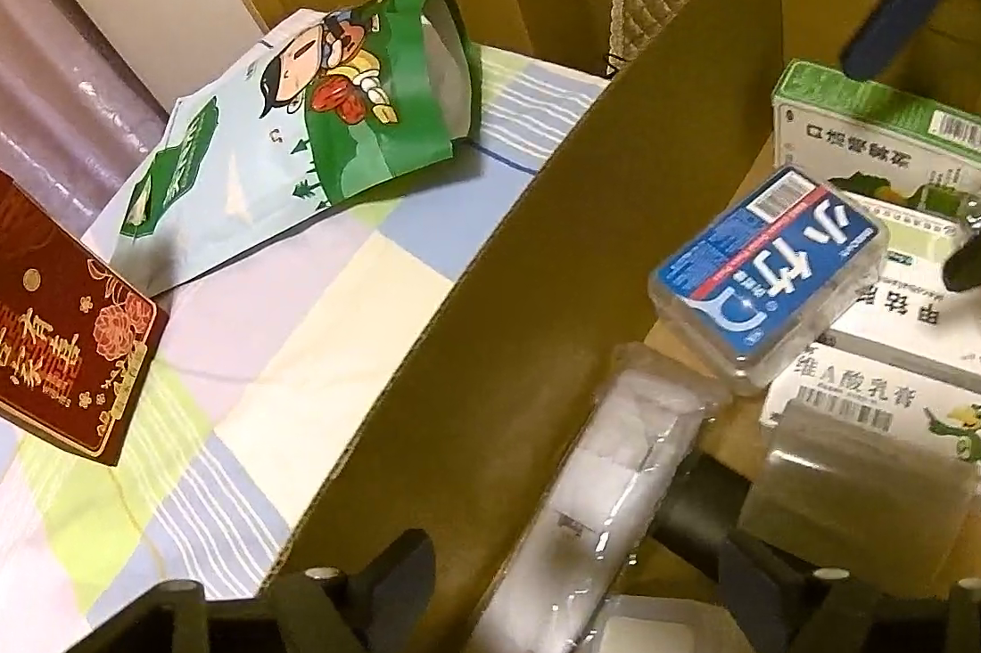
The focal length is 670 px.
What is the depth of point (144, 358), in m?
0.339
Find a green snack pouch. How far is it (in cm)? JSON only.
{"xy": [300, 126], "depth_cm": 32.2}
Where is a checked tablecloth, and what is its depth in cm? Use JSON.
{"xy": [256, 313], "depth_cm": 34.1}
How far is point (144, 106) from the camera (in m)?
1.031
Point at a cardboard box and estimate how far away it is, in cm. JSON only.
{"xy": [452, 313], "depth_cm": 16.5}
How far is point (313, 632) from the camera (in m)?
0.080
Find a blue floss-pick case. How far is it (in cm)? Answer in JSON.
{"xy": [769, 273], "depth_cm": 22.1}
